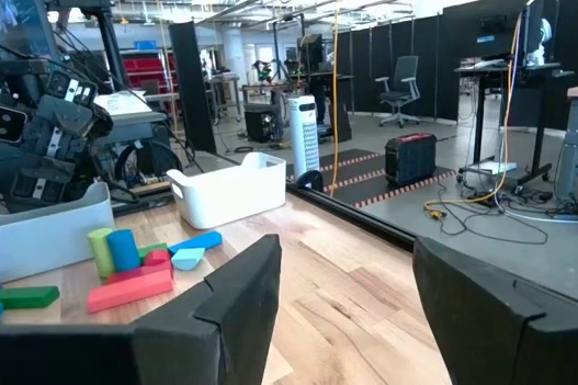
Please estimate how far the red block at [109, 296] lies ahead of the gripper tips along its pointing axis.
0.240 meters.
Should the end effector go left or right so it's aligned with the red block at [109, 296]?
Left.
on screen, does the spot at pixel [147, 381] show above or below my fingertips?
Below.
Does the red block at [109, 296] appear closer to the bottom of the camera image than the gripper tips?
Yes.
